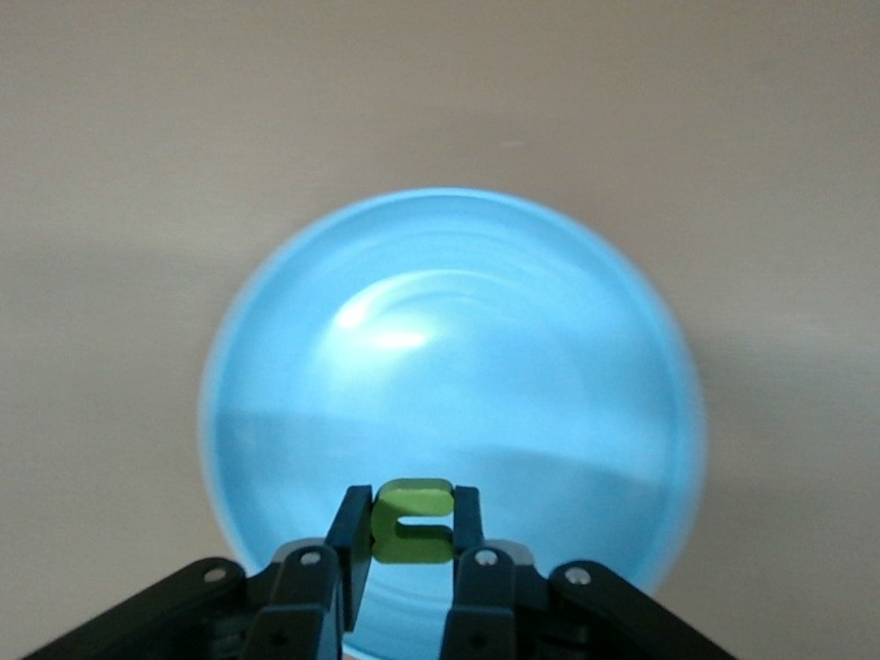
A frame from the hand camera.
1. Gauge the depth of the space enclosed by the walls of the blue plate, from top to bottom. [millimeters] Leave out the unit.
22
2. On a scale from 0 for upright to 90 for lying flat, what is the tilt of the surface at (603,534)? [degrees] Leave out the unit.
56
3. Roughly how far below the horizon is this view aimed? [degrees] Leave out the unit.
84
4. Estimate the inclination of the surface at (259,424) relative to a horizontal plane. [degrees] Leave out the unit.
25
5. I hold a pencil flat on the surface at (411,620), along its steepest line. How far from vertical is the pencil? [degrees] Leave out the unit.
62
